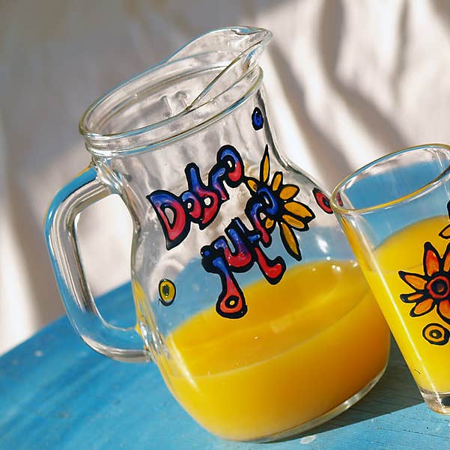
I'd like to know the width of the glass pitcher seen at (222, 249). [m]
0.139 m
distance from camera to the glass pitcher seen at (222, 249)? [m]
0.644 m
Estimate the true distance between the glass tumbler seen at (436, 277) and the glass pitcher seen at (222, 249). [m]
0.108 m
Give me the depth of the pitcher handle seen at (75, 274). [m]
0.673 m
